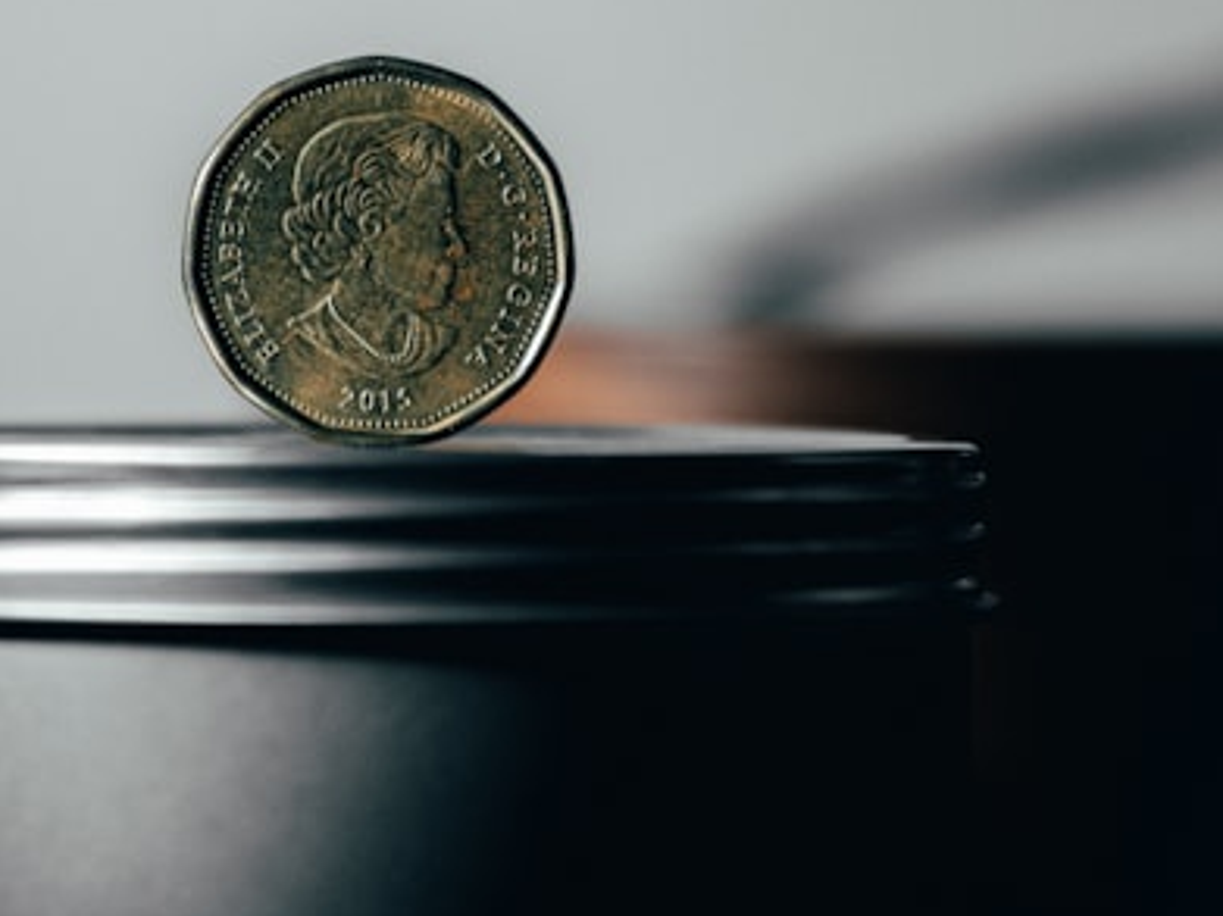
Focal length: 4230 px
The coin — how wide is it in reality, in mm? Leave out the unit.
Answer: 28
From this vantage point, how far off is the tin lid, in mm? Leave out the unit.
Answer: 275
